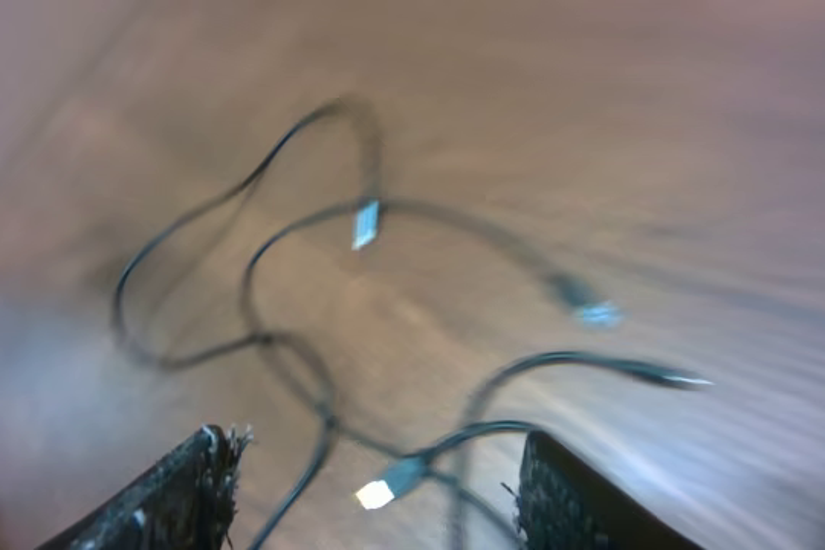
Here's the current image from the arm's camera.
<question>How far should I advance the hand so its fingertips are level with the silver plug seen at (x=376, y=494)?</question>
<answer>Around 5.6 in to go.</answer>
